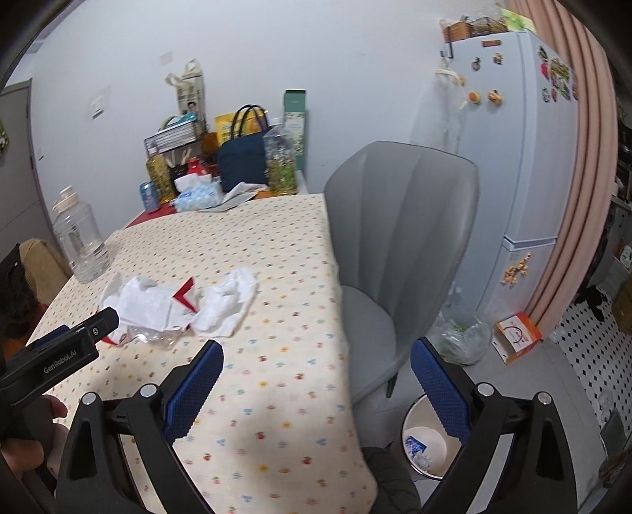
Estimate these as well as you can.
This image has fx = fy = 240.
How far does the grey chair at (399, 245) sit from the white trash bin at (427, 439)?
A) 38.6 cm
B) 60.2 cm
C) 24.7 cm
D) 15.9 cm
B
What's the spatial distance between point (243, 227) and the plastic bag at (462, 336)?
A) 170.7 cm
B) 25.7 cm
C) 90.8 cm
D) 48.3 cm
C
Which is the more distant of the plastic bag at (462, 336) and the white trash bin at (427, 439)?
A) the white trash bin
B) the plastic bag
B
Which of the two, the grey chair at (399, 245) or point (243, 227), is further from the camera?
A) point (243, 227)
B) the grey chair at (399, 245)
B
